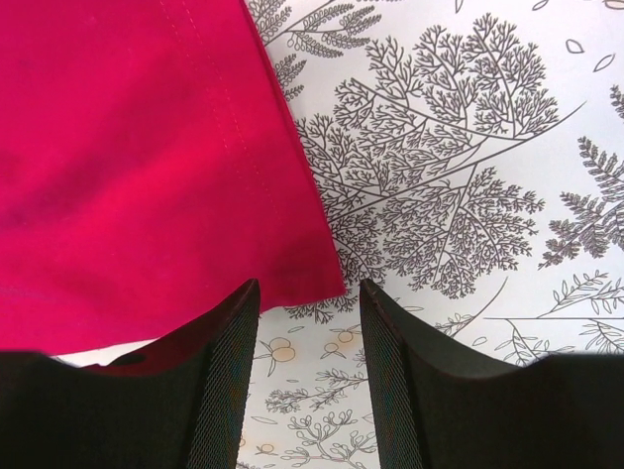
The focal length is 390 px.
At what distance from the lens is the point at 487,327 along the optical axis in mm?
176

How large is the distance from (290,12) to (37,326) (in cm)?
16.5

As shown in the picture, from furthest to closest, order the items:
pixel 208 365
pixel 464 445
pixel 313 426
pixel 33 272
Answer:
pixel 313 426 > pixel 33 272 > pixel 208 365 > pixel 464 445

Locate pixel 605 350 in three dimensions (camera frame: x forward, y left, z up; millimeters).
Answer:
(183, -140, -55)

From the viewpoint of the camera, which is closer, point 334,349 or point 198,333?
point 198,333

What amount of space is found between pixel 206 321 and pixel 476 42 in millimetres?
118

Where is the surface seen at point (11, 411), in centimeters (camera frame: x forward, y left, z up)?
(3.2, 2.5, -1.5)

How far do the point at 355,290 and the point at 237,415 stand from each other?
0.252ft

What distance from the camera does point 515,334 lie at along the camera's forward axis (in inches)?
7.00

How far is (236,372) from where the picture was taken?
103 millimetres

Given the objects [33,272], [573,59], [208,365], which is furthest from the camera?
[33,272]

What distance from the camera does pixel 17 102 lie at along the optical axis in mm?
128

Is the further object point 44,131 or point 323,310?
point 323,310

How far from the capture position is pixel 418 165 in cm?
14.1

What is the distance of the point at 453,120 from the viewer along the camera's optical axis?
13.4 cm

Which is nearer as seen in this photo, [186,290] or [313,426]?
[186,290]

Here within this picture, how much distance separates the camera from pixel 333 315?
171mm

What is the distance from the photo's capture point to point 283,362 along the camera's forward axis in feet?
0.602

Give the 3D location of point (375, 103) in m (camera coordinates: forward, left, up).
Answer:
(0.132, -0.022, 0.044)

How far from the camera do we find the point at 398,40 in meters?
0.123

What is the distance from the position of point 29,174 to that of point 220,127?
0.071 metres

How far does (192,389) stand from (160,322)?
0.369 feet

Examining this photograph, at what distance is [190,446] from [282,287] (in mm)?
98
